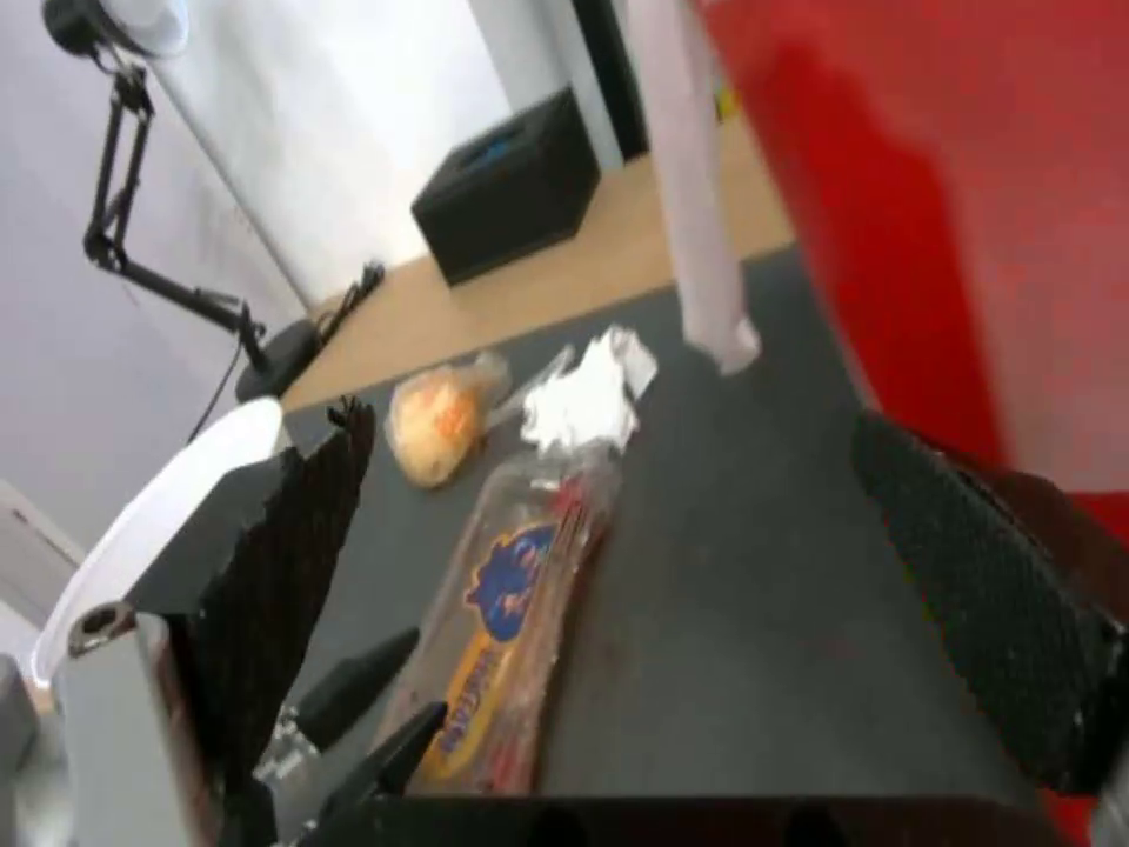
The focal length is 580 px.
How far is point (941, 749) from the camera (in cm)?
22.8
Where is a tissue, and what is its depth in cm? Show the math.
Pixel: (588, 394)
Edges: (566, 370), (627, 443)
Size in the image = sqrt((627 - 566)^2 + (443 - 370)^2) = 95 px
True size: about 7.4 cm
Depth = focal length * true size / size in the image = 580 * 7.4 / 95 = 45.2 cm
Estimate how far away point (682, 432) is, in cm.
39.0
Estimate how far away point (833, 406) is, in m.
0.35
